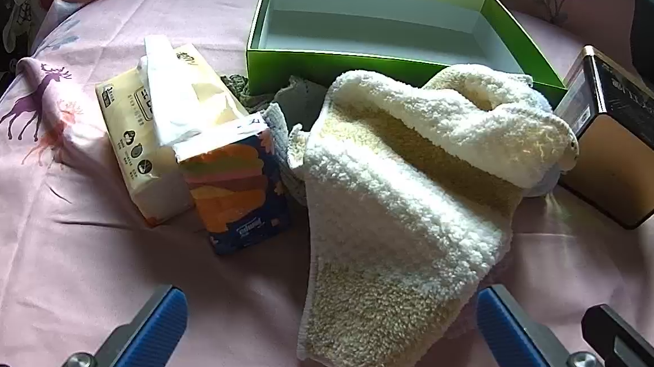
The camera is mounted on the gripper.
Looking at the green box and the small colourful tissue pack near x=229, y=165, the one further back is the green box.
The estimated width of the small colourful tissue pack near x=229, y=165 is 5 cm.
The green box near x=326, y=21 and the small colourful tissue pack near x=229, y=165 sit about 28 cm from each other.
